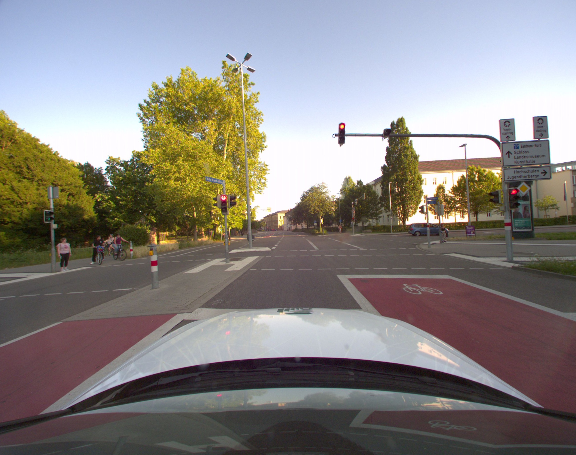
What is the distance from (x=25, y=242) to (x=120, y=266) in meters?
25.6

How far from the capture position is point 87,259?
16.5 metres

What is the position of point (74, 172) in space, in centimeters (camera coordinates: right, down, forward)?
(-3006, -727, 2983)

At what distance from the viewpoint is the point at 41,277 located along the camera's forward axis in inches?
392

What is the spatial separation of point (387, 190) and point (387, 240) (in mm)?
22845

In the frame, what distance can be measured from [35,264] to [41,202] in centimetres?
1649

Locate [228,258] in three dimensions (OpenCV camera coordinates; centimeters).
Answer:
(-355, 179, 1196)

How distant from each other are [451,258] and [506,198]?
1284cm

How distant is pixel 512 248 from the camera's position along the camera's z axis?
11.8 meters

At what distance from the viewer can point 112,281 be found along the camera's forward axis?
772cm

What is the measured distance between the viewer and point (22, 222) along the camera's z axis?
23.9 metres

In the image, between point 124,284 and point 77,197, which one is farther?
point 77,197

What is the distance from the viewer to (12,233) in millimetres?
23499

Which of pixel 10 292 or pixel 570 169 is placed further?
pixel 570 169

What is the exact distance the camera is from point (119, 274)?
916cm

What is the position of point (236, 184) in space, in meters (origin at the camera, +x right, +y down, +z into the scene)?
(-10.21, -7.50, 39.48)

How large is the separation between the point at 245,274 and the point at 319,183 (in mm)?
38659

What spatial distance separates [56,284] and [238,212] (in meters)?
31.0

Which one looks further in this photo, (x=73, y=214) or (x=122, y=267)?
(x=73, y=214)

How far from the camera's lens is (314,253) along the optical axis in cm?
1289

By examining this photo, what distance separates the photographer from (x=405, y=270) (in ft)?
24.9

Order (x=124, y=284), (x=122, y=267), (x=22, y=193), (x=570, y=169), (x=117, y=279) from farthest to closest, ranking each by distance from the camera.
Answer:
(x=570, y=169) > (x=22, y=193) > (x=122, y=267) > (x=117, y=279) > (x=124, y=284)

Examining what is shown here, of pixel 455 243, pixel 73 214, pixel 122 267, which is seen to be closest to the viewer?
pixel 122 267
